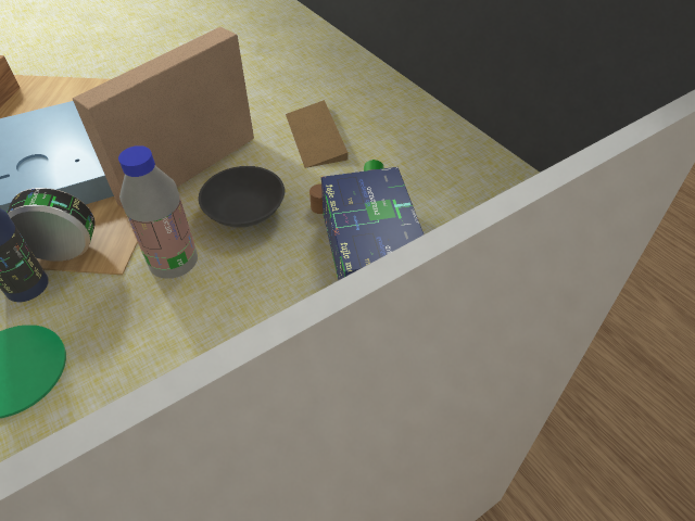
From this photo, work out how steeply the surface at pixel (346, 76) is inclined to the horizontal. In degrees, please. 0°
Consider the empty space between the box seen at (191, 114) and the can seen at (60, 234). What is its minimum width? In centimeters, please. 4 centimeters
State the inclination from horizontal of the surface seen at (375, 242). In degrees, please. 0°
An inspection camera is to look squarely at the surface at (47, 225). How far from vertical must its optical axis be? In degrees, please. 90°
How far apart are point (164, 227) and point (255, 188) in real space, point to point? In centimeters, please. 17 centimeters
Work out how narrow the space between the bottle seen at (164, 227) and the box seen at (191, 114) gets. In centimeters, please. 6 centimeters
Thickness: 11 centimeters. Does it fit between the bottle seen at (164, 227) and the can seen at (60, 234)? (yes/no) no
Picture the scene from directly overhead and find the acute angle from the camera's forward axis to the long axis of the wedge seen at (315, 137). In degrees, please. 15°
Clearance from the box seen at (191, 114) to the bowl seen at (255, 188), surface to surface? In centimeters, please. 4 centimeters
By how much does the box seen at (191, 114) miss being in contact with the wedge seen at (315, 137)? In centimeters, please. 5 centimeters
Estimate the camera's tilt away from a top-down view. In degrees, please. 41°
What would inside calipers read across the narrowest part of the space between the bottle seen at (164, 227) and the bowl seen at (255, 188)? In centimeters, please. 3 centimeters
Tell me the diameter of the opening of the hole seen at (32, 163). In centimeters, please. 4 centimeters
